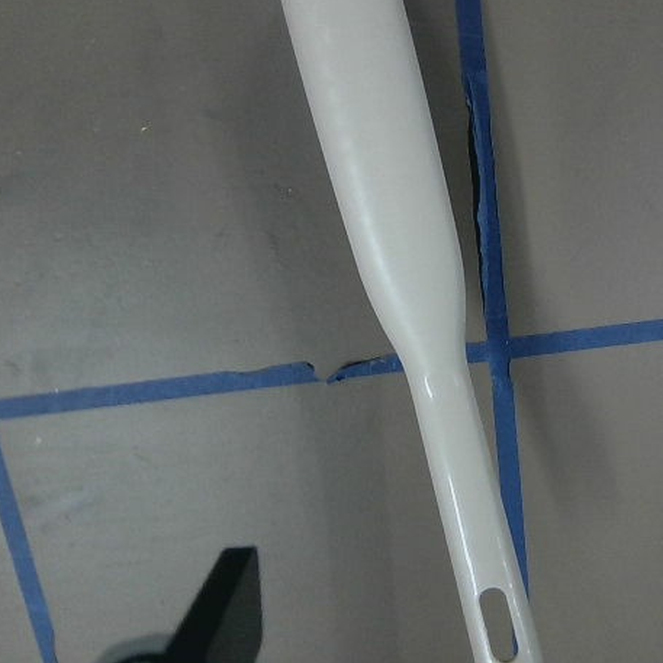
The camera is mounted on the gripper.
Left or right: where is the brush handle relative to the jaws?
left
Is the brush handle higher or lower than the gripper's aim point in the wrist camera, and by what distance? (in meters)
up by 0.152
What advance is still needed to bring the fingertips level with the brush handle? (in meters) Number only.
0.072
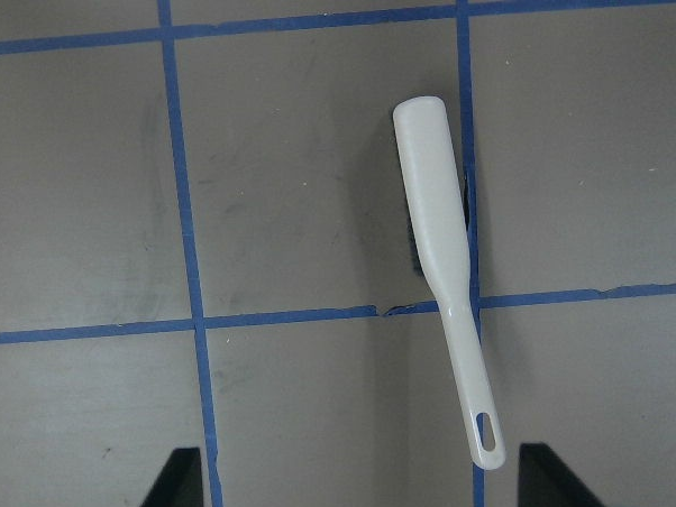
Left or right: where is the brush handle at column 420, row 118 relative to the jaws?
right
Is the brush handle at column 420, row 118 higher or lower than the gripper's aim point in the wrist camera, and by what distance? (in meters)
up by 0.147
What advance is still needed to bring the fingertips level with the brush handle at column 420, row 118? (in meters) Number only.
0.229
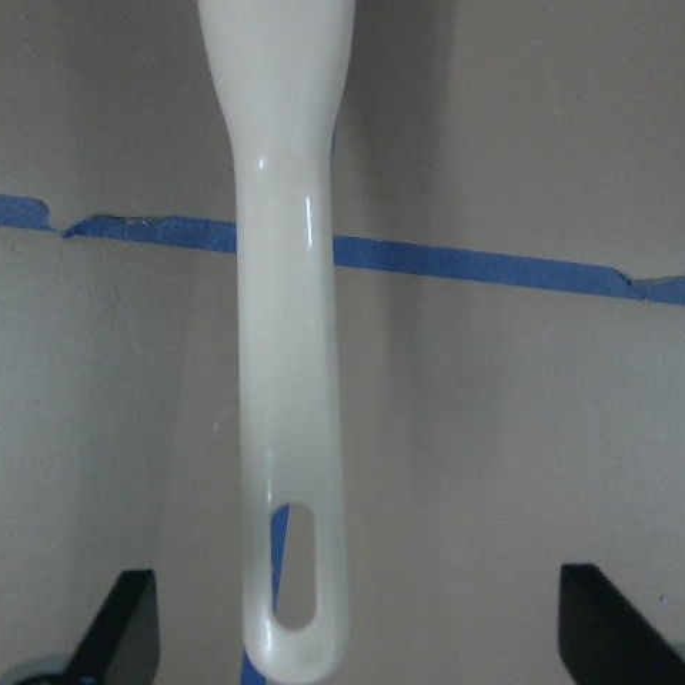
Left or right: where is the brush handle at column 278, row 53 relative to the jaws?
left
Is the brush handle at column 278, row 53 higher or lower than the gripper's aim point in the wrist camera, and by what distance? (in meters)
up by 0.127
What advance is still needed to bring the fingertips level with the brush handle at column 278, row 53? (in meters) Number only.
0.006
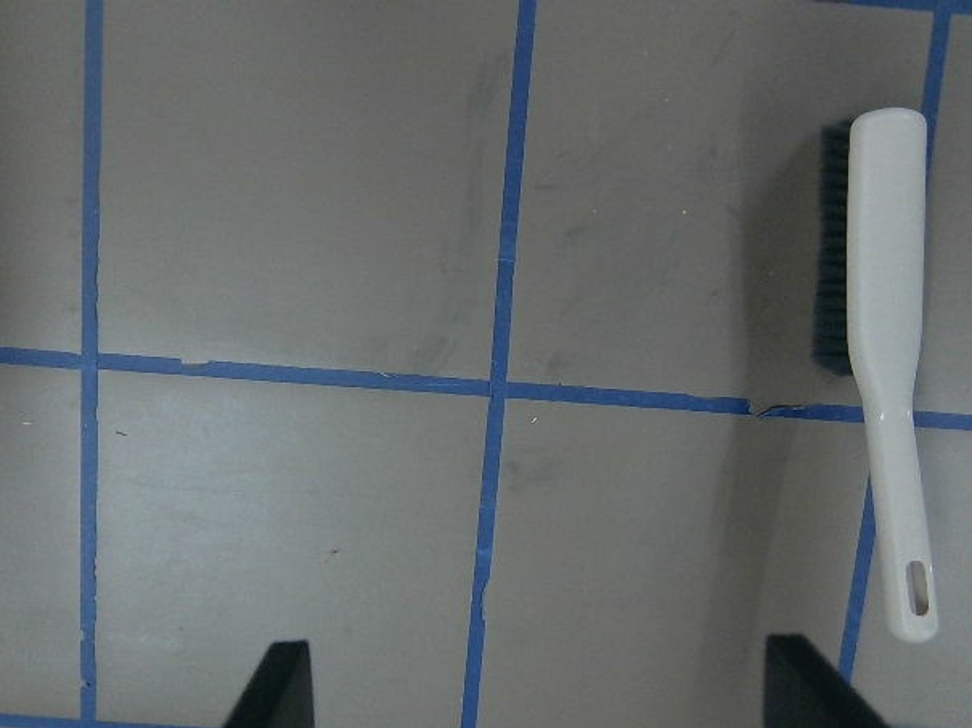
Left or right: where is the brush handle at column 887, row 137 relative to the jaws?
right
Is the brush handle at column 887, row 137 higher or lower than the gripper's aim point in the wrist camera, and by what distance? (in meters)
up by 0.165
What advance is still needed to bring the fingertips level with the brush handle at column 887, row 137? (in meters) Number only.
0.235
